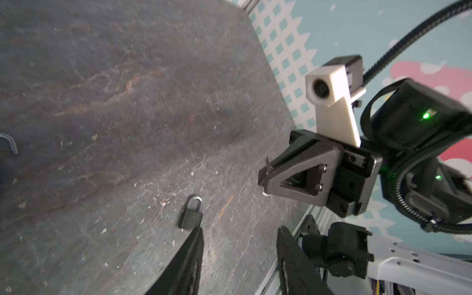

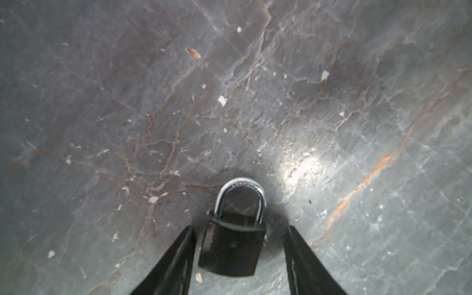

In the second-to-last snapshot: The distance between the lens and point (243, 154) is 15.6 inches.
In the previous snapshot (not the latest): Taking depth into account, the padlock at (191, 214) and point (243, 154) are 7.1 inches apart.
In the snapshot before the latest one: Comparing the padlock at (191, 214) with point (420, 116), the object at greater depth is the padlock at (191, 214).
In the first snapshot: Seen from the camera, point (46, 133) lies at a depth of 7.6 inches.
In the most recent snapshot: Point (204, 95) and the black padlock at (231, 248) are 2.9 inches apart.
